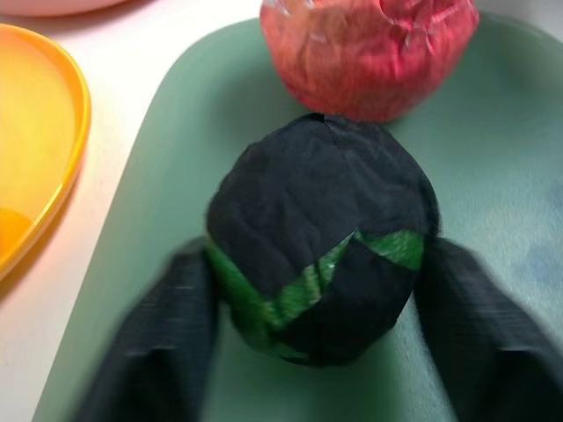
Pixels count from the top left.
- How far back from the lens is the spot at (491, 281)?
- 2.8 inches
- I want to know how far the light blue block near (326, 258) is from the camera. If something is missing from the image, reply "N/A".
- N/A
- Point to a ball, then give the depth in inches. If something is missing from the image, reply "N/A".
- (320, 237), 2.8 inches
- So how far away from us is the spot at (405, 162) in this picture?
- 3.3 inches
